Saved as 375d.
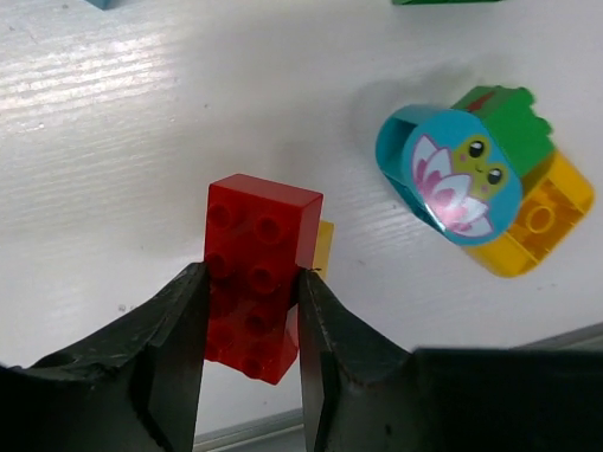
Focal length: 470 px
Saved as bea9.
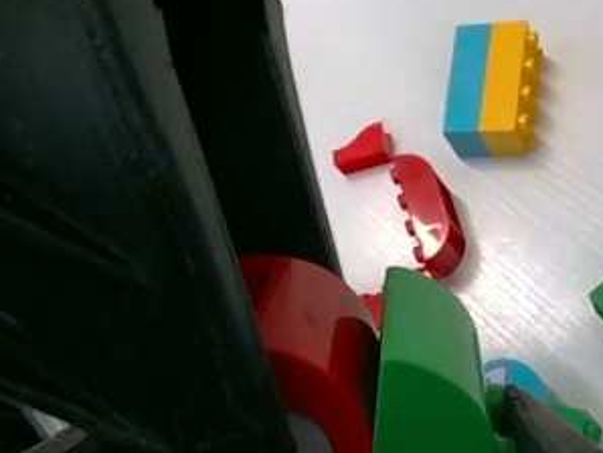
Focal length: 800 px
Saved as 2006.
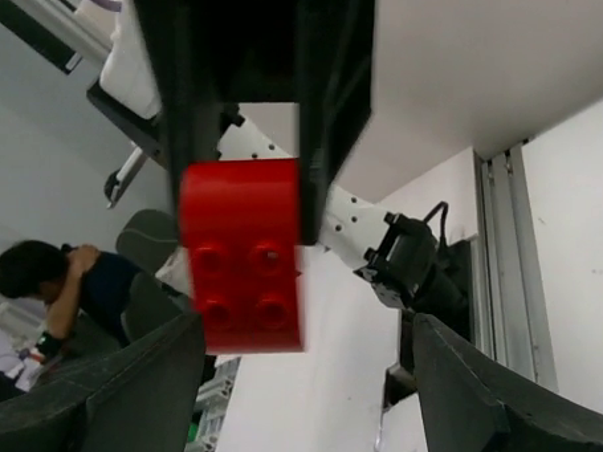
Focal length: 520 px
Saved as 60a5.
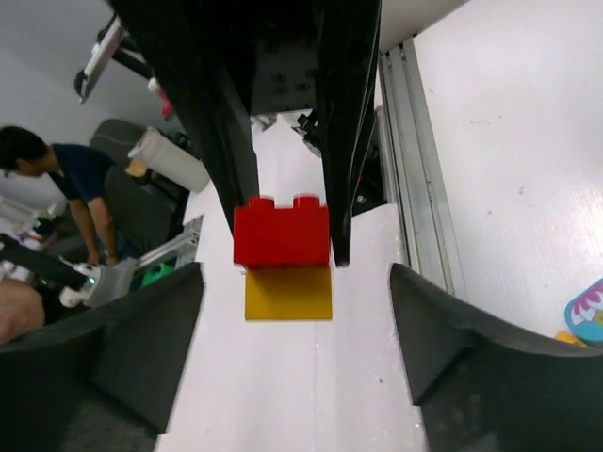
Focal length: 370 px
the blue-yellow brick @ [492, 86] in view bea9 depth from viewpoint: 41.6 centimeters
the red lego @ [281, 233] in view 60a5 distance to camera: 12.1 centimeters
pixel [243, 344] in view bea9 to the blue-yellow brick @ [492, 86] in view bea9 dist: 34.0 centimeters
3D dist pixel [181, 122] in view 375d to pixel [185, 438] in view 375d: 12.9 centimeters
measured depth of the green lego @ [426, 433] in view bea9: 11.6 centimeters
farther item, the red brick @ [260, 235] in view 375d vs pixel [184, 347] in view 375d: the red brick @ [260, 235] in view 375d
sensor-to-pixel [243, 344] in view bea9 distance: 10.5 centimeters
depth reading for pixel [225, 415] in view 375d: 24.5 centimeters
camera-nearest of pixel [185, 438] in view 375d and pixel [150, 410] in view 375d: pixel [150, 410] in view 375d
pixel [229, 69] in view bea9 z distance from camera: 15.4 centimeters
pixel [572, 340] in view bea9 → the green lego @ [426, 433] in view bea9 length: 29.1 centimeters
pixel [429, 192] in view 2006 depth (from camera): 81.3 centimeters
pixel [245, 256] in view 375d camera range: 13.9 centimeters
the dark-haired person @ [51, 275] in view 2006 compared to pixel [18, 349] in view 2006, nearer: the dark-haired person @ [51, 275] in view 2006
